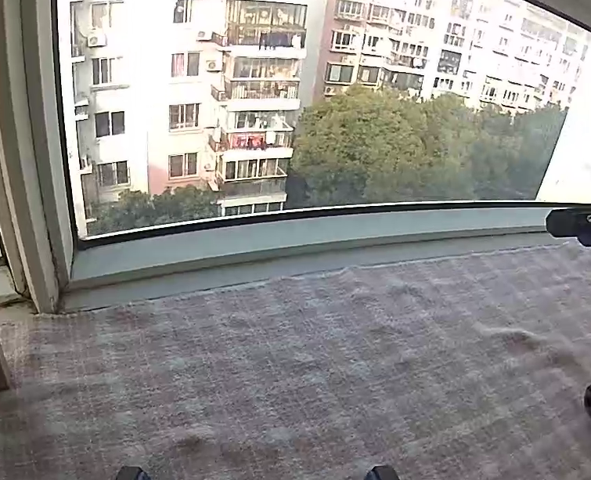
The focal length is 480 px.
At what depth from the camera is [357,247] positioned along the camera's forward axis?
54.4 cm

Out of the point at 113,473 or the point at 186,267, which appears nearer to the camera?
the point at 113,473

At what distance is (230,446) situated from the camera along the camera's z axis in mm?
298

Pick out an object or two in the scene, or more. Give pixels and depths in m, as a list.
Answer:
- checked pink-and-grey cloth [266,359]: 0.374 m

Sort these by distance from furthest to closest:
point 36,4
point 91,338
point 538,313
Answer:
point 538,313, point 91,338, point 36,4

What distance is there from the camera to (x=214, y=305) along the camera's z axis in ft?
1.384

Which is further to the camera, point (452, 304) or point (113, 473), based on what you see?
point (452, 304)

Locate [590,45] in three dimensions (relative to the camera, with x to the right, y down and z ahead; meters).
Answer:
(0.413, -0.301, 0.558)

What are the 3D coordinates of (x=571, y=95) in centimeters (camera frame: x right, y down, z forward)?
(39.6, -23.1, 60.6)

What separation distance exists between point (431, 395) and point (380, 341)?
68 millimetres

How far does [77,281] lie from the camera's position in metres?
0.404

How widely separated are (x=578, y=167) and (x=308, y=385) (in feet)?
2.045

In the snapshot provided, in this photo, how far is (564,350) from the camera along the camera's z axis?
45.4 centimetres

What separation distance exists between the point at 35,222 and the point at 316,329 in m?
0.248

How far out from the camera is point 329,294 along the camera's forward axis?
0.462 meters

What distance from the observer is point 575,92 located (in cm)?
60.6

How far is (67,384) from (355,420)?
0.714 ft

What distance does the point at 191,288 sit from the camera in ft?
1.452
